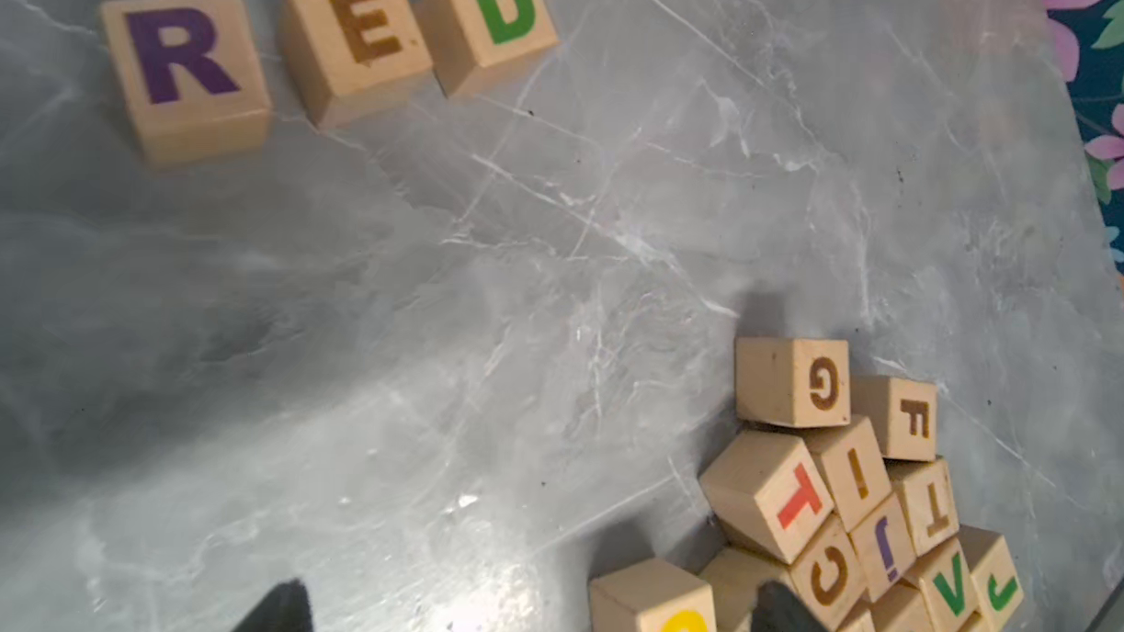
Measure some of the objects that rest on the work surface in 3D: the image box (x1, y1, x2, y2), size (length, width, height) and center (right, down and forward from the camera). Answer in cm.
- wooden letter block: [699, 431, 833, 564], [3.0, 3.0, 2.9], [7.2, 5.9, 23.4] cm
- wooden letter block: [734, 337, 852, 428], [2.9, 2.8, 3.0], [8.7, 2.1, 24.3] cm

